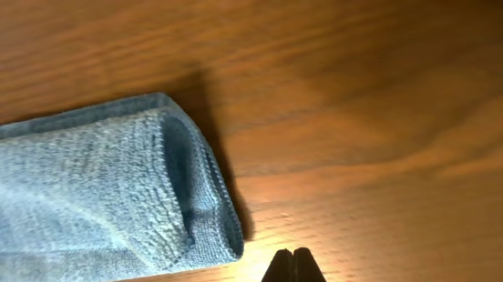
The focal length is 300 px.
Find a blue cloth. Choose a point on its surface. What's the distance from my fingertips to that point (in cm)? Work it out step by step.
Where the fingertips would meet: pixel (288, 270), depth ≈ 9.5 cm
Blue cloth: pixel (118, 214), depth ≈ 14.7 cm
Forward = object depth - fingertip depth = 14.7 - 9.5 = 5.2 cm
Right of the fingertips ≈ -8.5 cm
Down from the fingertips ≈ -0.9 cm
Total distance = √(forward² + right² + down²) = √(5.2² + (-8.5)² + (-0.9)²) = 10.0 cm
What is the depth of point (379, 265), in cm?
16.7
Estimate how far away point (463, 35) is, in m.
0.139
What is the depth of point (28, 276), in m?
0.191
